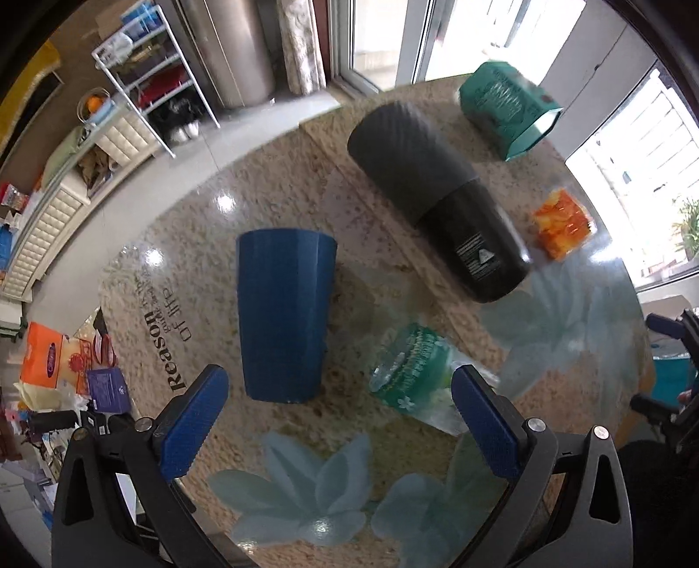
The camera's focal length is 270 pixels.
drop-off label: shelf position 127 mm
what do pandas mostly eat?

pandas mostly eat bamboo.

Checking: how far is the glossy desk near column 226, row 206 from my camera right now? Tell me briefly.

Looks like 25.2 centimetres.

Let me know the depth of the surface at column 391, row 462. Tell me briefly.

About 20.7 centimetres.

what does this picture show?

a pair of dark gripper jaws with blue pads is over a shiny speckled table holding a blue cup, a black bottle-like item, two green containers and a small orange packet.

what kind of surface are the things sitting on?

a shiny brown speckled tabletop

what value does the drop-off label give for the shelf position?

the label gives 127 mm.

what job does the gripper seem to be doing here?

it seems to be getting ready to pick up or move one of the items on the table.

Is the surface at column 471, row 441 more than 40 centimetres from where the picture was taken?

no

